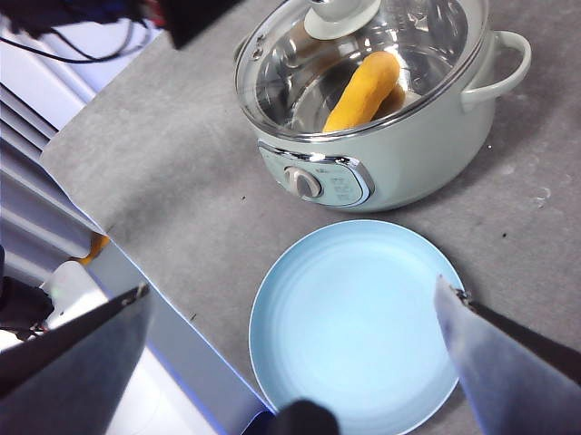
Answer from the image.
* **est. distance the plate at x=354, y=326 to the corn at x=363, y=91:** 0.237 meters
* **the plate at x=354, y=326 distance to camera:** 0.380 meters
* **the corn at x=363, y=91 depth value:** 0.424 meters
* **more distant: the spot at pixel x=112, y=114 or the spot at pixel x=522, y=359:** The spot at pixel x=112, y=114
